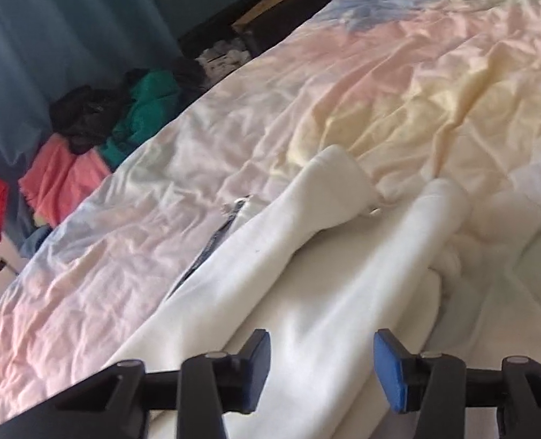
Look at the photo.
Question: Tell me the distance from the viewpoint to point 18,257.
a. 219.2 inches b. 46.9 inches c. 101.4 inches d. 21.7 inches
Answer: b

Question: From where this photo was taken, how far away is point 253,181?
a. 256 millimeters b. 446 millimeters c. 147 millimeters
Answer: b

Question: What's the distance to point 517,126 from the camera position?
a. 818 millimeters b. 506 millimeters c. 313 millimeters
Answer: c

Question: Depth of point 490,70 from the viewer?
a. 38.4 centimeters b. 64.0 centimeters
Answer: a

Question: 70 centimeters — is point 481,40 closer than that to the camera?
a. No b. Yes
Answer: b

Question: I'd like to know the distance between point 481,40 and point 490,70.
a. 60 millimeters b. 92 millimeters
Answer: b

